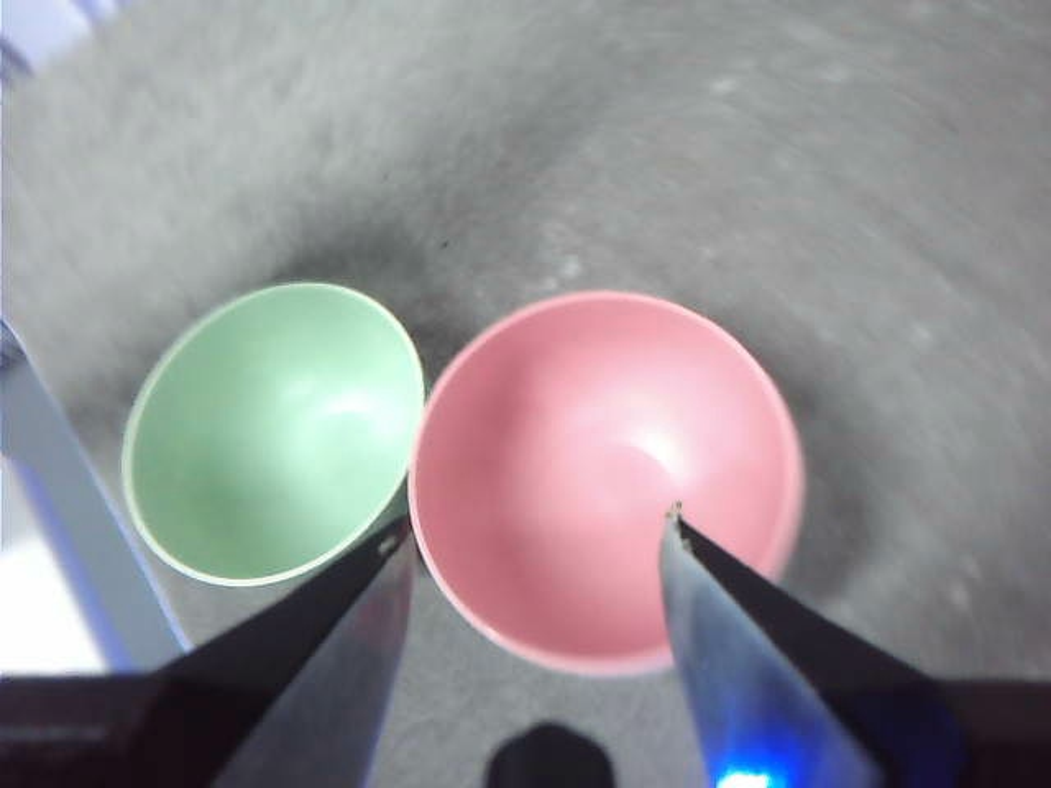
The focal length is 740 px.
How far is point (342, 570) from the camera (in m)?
0.105
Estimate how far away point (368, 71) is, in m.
0.519
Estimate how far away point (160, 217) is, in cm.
50.7
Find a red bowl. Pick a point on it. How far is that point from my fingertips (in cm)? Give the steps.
Where the fingertips would meet: at (538, 534), depth ≈ 13.4 cm
Red bowl: at (603, 470), depth ≈ 36.4 cm
Forward = object depth - fingertip depth = 36.4 - 13.4 = 23.0 cm
Right of the fingertips ≈ 3.2 cm
Down from the fingertips ≈ 1.3 cm
Distance = √(forward² + right² + down²) = √(23.0² + 3.2² + 1.3²) = 23.3 cm
